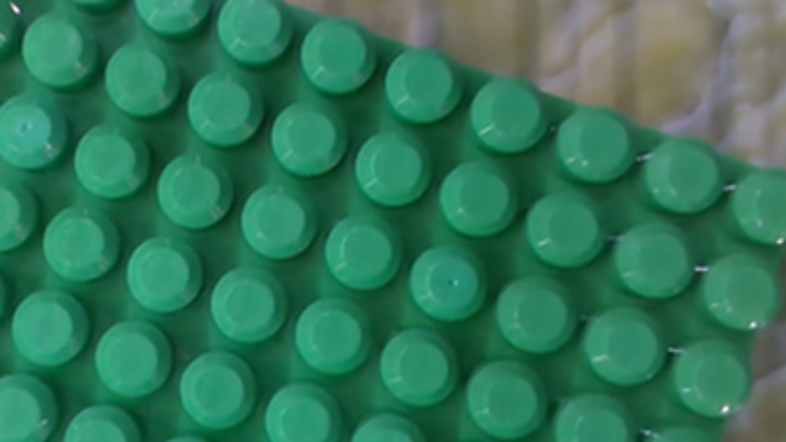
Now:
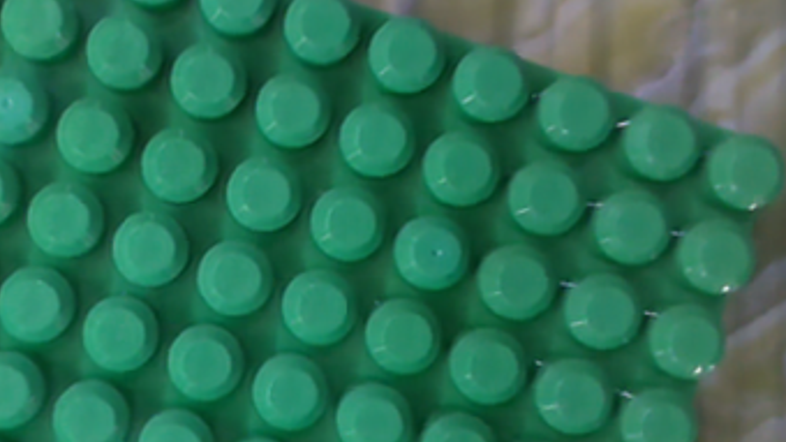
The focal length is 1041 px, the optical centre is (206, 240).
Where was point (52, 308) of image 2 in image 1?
[65, 332]
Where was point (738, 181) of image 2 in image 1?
[764, 215]
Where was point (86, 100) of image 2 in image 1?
[105, 126]
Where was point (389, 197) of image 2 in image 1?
[406, 227]
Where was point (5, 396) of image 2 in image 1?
[17, 419]
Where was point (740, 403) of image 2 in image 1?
out of view
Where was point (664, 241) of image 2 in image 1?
[688, 275]
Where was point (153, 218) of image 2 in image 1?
[168, 244]
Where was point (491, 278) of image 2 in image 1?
[509, 310]
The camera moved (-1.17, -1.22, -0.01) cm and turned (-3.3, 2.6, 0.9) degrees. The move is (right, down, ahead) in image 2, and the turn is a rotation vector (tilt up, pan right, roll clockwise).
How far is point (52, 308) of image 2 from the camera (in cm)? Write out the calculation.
Same point in image 1: (65, 332)
Lens distortion: small
Corrected for the turn = (65, 332) rotated by (3.3, -2.6, -0.9) degrees = (18, 275)
Parallax in x = 18 - 52 = -34 px
Pixels from centre = 18 - 206 = -188 px
Depth = (focal length · move right - pixels from centre · move ahead) / parallax = (1041 · (-1.17) - (-188) · (-0.01)) / (-34) = (-1217.97 - 1.88) / (-34) = -1219.85 / (-34) = 35.9 cm
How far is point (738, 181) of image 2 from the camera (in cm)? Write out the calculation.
Same point in image 1: (764, 215)
Lens distortion: small
Corrected for the turn = (764, 215) rotated by (3.3, -2.6, -0.9) degrees = (705, 148)
Parallax in x = 705 - 738 = -33 px
Pixels from centre = 705 - 206 = 499 px
Depth = (focal length · move right - pixels from centre · move ahead) / parallax = (1041 · (-1.17) - 499 · (-0.01)) / (-33) = (-1217.97 - (-4.99)) / (-33) = -1212.98 / (-33) = 36.8 cm
